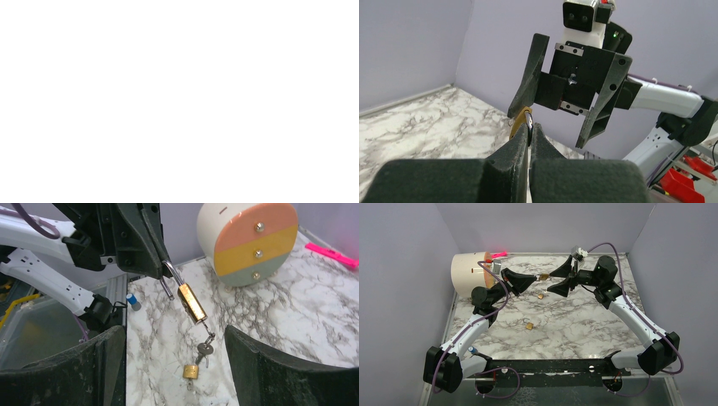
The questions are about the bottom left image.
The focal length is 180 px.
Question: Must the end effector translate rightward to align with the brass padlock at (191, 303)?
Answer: yes

